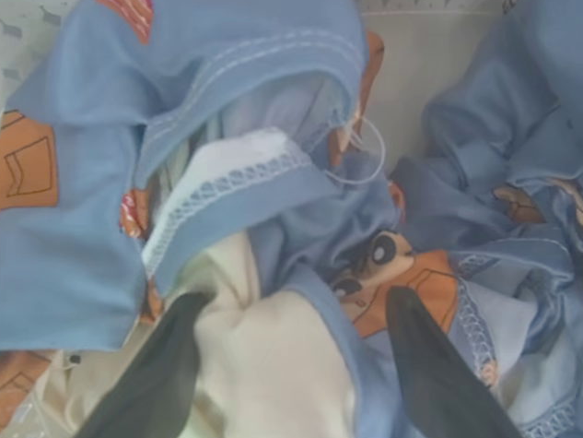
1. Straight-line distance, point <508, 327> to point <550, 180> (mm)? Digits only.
44
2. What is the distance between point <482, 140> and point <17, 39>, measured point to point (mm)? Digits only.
145
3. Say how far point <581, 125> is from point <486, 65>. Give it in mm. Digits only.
39
